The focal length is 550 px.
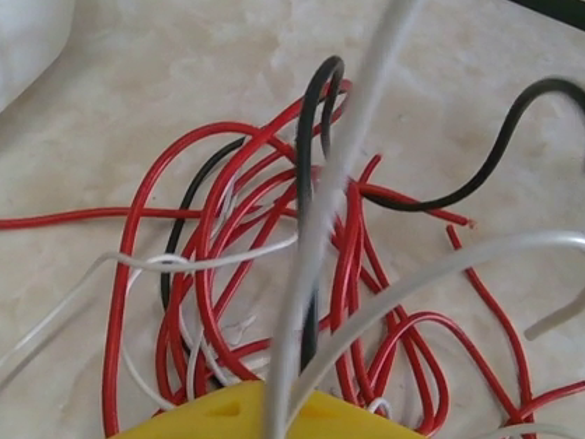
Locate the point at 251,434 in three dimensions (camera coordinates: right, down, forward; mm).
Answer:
(-6, 29, 74)

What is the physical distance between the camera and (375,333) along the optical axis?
198 mm

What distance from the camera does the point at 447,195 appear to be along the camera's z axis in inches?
10.08

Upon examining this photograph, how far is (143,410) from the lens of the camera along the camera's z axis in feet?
0.515

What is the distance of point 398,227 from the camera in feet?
0.765

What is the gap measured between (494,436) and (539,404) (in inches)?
0.96

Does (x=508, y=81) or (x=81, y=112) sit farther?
(x=508, y=81)

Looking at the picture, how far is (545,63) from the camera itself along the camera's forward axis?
1.202 feet

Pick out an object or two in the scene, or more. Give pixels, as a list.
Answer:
- white cable (309, 235)

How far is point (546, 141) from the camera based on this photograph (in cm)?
30.9

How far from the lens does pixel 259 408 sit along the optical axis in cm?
8.1

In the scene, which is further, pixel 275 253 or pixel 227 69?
pixel 227 69

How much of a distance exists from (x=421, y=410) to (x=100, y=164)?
0.471ft

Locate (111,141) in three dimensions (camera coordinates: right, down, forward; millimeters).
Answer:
(-71, -30, 211)

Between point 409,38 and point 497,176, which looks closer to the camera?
point 497,176

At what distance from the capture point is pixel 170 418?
77mm

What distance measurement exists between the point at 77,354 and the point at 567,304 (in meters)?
0.196

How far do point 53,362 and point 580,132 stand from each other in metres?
0.306
